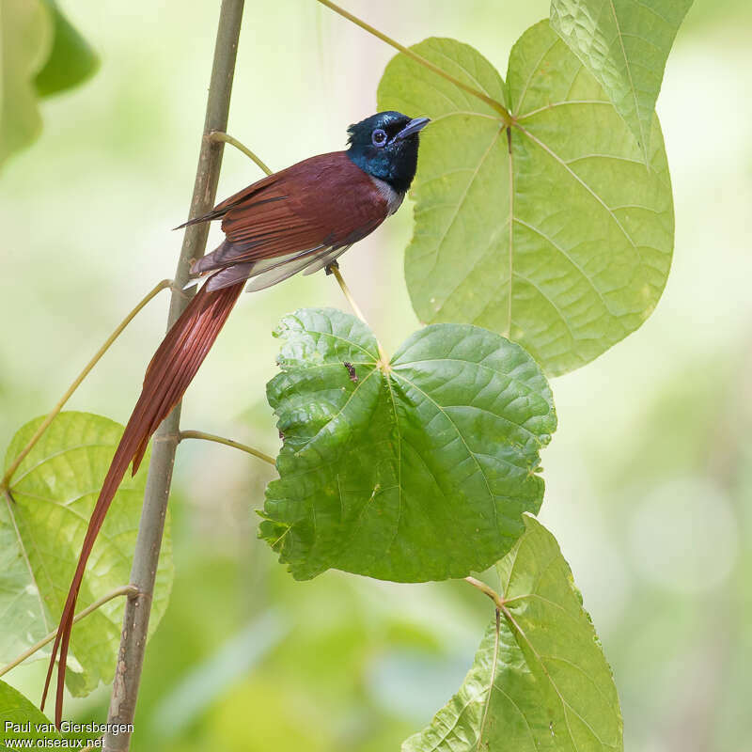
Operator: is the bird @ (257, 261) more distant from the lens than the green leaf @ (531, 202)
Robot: No.
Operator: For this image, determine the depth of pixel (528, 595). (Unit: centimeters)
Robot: 60.6 centimeters.
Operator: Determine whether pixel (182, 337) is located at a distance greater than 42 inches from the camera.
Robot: No.
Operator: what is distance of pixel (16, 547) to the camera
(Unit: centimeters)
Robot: 63.5 centimeters.
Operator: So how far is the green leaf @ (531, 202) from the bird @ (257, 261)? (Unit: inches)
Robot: 8.1 inches.
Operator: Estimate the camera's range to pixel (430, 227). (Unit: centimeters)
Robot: 68.6 centimeters.
